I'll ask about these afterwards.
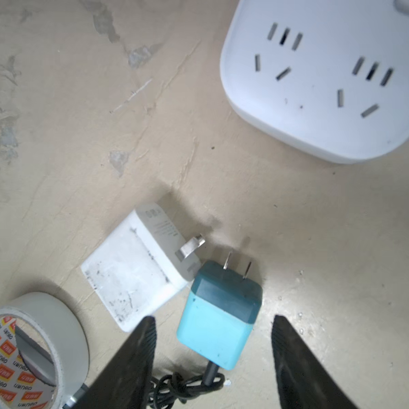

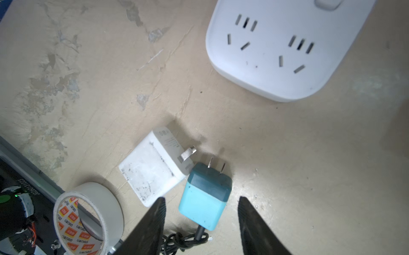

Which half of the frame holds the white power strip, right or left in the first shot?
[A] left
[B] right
B
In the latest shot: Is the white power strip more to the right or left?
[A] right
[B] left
A
